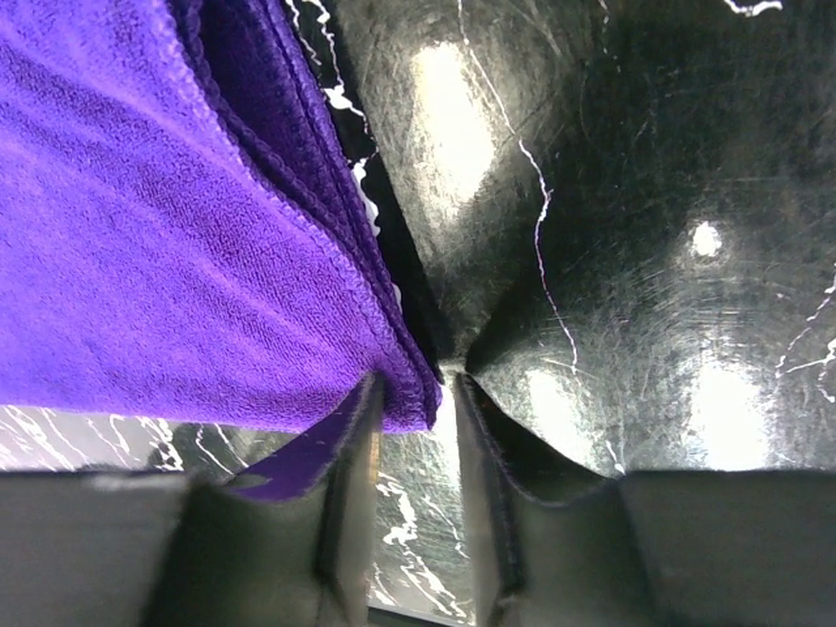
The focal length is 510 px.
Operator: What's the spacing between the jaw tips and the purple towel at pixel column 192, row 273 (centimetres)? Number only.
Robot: 7.9
